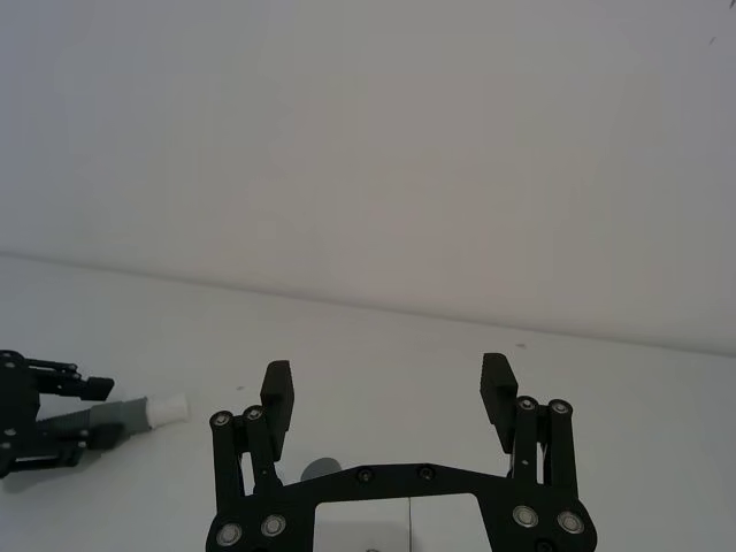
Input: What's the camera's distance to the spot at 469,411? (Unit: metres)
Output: The camera is 0.372 m from the spot at 469,411.
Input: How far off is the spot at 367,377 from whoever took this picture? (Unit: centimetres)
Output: Around 40.5 cm.
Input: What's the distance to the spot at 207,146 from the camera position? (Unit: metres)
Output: 0.490 m.
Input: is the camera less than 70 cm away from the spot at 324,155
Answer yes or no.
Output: yes
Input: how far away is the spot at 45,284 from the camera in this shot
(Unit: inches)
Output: Roughly 21.0 in from the viewpoint.
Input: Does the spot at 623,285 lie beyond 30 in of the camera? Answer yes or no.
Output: no
